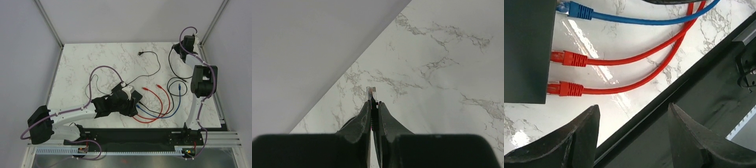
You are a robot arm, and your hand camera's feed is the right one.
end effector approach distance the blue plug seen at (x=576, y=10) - 9.4 centimeters
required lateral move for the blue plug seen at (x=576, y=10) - Left
